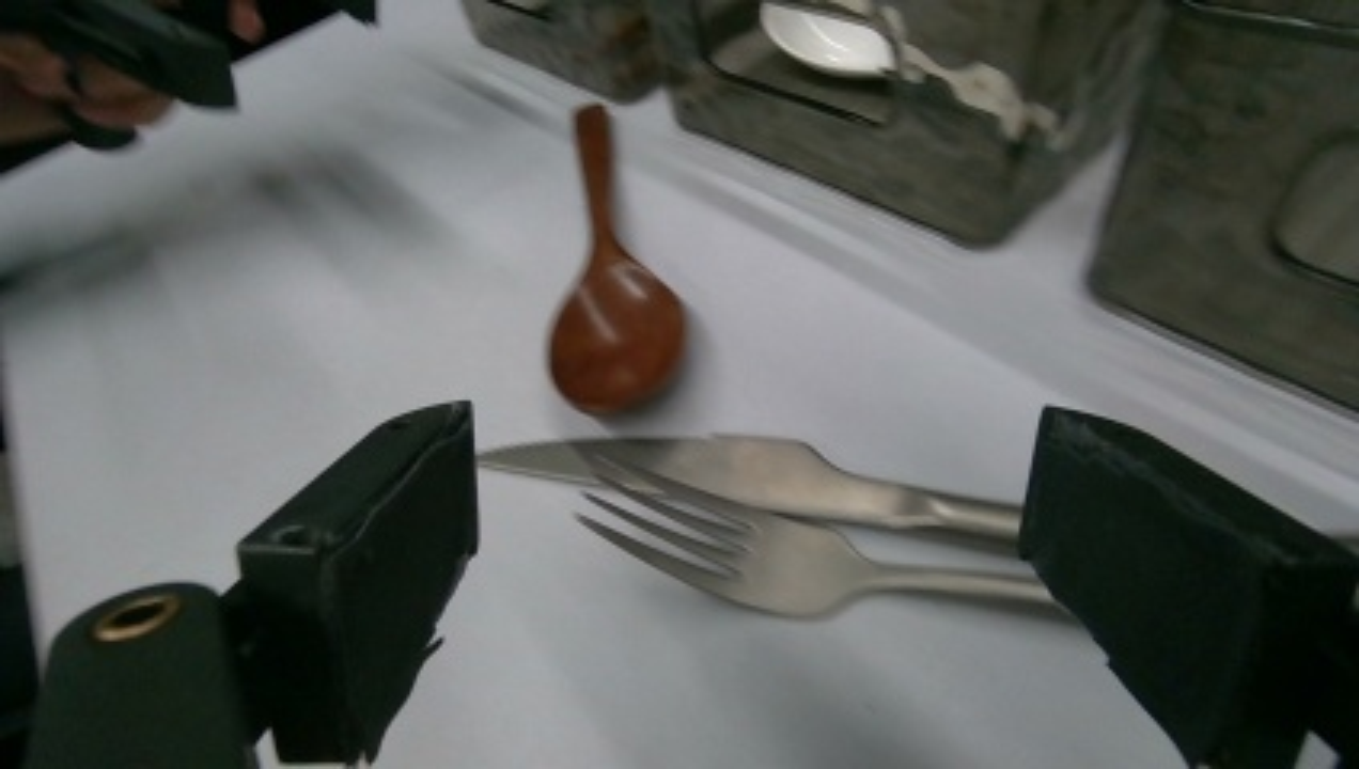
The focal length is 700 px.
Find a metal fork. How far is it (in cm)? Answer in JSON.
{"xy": [790, 568], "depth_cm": 15.7}
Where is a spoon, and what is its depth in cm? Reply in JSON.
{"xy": [616, 347], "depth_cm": 19.8}
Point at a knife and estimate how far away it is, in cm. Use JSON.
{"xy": [770, 472], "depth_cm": 17.3}
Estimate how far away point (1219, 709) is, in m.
0.06
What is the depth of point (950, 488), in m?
0.16
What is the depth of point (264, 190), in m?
0.34
